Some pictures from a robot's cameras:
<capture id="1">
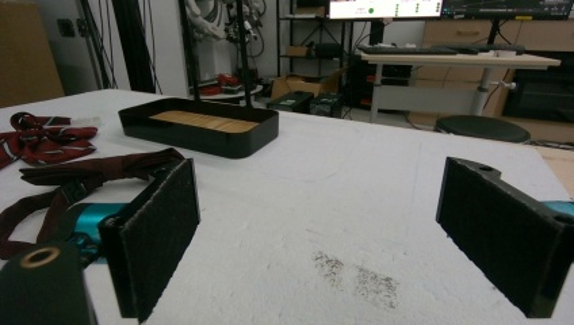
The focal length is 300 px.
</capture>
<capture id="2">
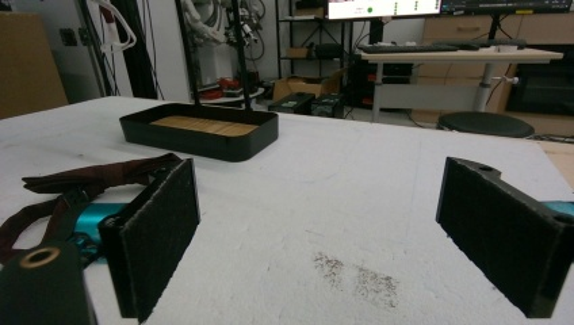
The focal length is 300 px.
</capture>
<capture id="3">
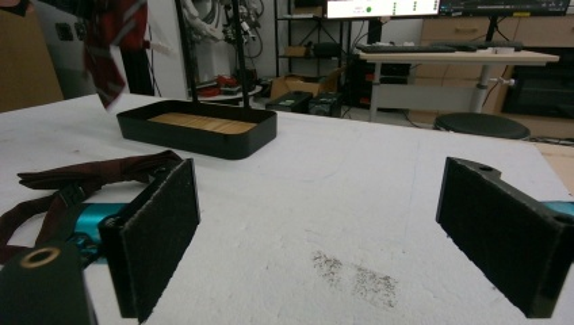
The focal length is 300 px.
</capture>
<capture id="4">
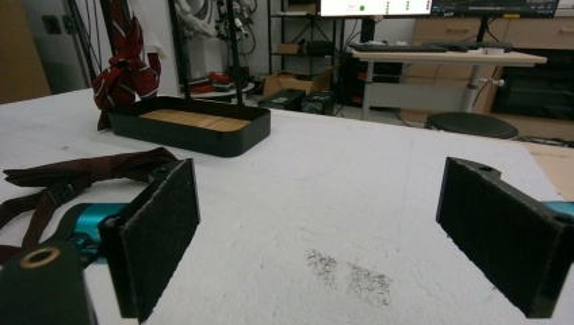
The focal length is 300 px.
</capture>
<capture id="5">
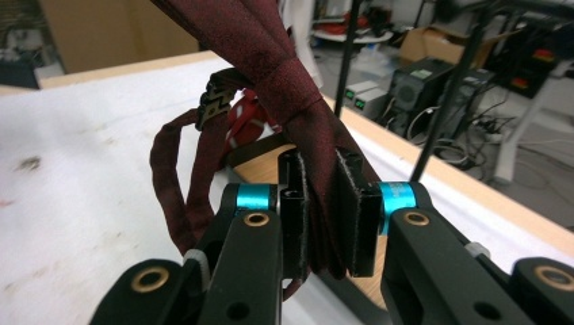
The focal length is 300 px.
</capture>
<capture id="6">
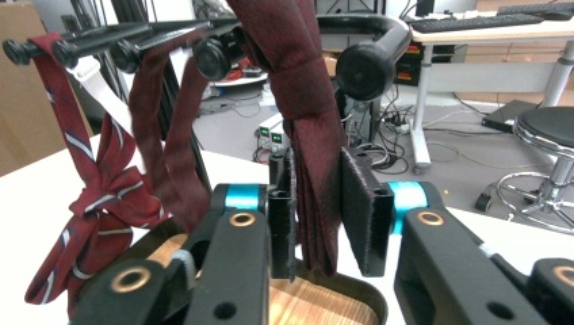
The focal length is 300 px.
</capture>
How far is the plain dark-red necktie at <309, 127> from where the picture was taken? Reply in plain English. Seen from the camera, the plain dark-red necktie at <309, 127> lies at a depth of 0.090 metres.
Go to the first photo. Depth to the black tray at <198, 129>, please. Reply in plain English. Seen from the camera, the black tray at <198, 129> lies at a depth of 0.324 metres.
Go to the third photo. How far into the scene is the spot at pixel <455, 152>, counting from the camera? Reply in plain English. Measured from the camera, the spot at pixel <455, 152> is 0.334 metres away.
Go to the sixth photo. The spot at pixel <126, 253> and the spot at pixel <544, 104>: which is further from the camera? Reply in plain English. Measured from the camera, the farther of the spot at pixel <126, 253> and the spot at pixel <544, 104> is the spot at pixel <544, 104>.
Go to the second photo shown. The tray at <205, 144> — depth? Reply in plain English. The range from the camera to the tray at <205, 144> is 0.328 metres.
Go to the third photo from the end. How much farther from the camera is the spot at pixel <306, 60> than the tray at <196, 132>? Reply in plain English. Along the optical axis, the spot at pixel <306, 60> is offset behind the tray at <196, 132> by 2.898 metres.
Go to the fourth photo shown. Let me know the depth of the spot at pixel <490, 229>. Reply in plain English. The spot at pixel <490, 229> sits 0.074 metres from the camera.
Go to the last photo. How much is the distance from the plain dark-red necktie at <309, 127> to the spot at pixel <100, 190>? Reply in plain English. The distance of the plain dark-red necktie at <309, 127> from the spot at pixel <100, 190> is about 0.180 metres.
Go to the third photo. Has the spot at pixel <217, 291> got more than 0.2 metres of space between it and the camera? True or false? false
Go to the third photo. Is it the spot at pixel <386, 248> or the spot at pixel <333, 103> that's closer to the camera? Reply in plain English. Between the spot at pixel <386, 248> and the spot at pixel <333, 103>, the one more in the foreground is the spot at pixel <386, 248>.
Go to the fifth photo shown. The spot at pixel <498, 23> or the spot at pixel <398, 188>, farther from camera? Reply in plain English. Between the spot at pixel <398, 188> and the spot at pixel <498, 23>, the one that lies farther from the camera is the spot at pixel <498, 23>.
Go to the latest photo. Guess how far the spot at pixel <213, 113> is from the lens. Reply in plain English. The distance between the lens and the spot at pixel <213, 113> is 2.443 metres.
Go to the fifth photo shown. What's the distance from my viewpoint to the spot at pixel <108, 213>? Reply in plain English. Looking through the camera, the spot at pixel <108, 213> is about 0.255 metres away.
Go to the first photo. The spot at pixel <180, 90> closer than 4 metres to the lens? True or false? true
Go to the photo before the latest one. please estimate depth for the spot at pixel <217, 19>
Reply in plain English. The spot at pixel <217, 19> lies at roughly 0.086 metres from the camera.
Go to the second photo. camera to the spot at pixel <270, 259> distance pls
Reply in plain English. Relative to the camera, the spot at pixel <270, 259> sits at a depth of 0.189 metres.
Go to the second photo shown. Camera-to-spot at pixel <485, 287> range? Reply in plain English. The z-distance from the camera to the spot at pixel <485, 287> is 0.163 metres.
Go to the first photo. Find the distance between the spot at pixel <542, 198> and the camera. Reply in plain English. The distance from the camera to the spot at pixel <542, 198> is 0.252 metres.
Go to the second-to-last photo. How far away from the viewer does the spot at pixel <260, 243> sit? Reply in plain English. The z-distance from the camera to the spot at pixel <260, 243> is 0.060 metres.
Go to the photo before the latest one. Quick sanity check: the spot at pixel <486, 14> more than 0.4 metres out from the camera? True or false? false
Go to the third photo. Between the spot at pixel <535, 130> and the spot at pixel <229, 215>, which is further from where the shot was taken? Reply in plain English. Between the spot at pixel <229, 215> and the spot at pixel <535, 130>, the more distant from the lens is the spot at pixel <535, 130>.
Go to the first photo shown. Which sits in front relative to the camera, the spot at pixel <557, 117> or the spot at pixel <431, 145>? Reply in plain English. For the spot at pixel <557, 117> versus the spot at pixel <431, 145>, closer to the camera is the spot at pixel <431, 145>.
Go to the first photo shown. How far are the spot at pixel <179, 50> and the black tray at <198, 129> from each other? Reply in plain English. The distance from the spot at pixel <179, 50> to the black tray at <198, 129> is 2.143 metres.
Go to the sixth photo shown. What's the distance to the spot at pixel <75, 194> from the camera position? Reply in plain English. From the look of it, the spot at pixel <75, 194> is 0.372 metres from the camera.
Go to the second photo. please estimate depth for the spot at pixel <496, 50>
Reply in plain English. The camera depth at the spot at pixel <496, 50> is 1.326 metres.
